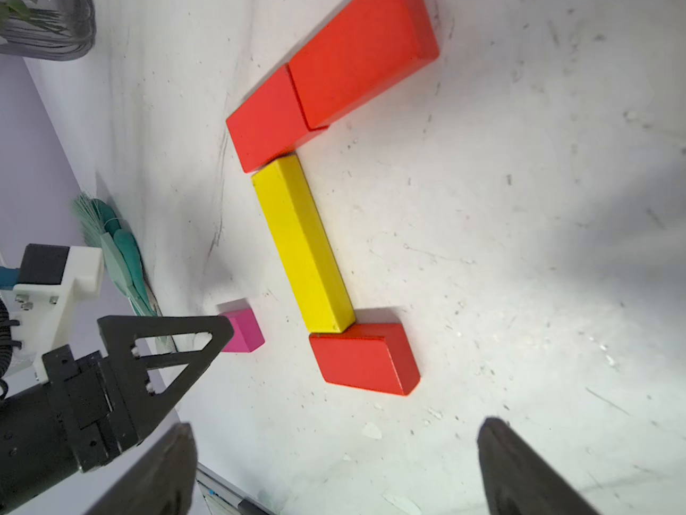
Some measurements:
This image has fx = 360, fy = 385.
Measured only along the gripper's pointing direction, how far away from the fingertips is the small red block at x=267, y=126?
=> 11.6cm
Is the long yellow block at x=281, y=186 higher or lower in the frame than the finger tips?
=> higher
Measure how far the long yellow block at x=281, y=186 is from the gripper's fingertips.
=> 11.7cm
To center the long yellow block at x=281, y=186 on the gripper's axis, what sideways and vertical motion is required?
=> left: 2.8cm and up: 2.8cm
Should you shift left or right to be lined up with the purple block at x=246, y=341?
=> left
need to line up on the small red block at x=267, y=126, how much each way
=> left: 3.4cm and up: 5.4cm
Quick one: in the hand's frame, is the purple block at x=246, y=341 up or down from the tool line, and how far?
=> down: 9.9cm
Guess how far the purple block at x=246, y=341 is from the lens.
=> 27.1cm
